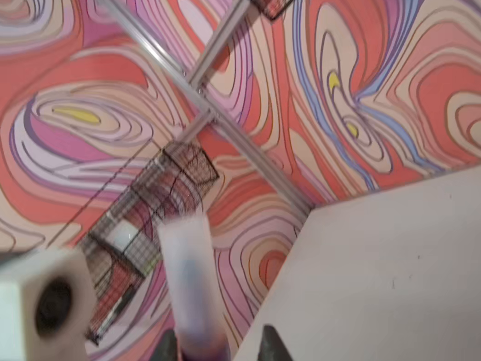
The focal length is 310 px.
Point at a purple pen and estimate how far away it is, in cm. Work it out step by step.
Position in the image: (184, 235)
Opposite edges: (177, 336), (223, 328)
Apparent span = sqrt((223 - 177)^2 + (336 - 328)^2) = 47 px
Physical span ≈ 1.4 cm
Depth = focal length * physical span / apparent span = 310 * 1.4 / 47 = 9.2 cm
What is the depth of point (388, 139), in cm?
59.9
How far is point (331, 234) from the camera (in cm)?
67.2
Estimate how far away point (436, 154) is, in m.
0.557
